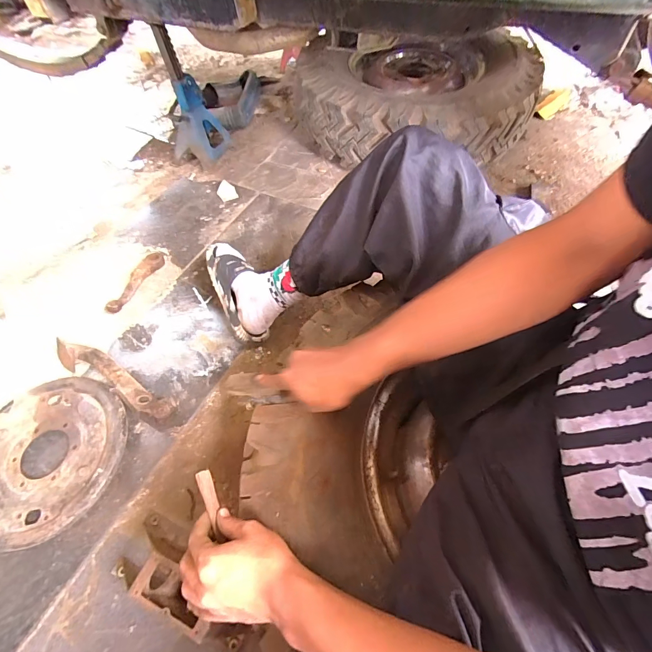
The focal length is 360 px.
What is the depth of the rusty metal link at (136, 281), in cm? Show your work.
Opposite edges: (162, 252), (105, 311)
Actual size: about 20.6 cm
Apparent size = sqrt((162 - 105)^2 + (311 - 252)^2) = 82 px
Depth = focal length * actual size / apparent size = 360 * 20.6 / 82 = 90.4 cm
